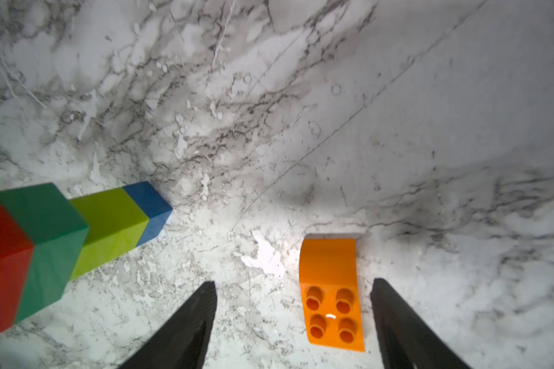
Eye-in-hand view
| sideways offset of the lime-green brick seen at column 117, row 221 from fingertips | 11.2 cm to the left |
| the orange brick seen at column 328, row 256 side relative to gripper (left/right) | right |
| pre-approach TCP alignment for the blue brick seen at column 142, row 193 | 11.4 cm to the left and 0.5 cm up |
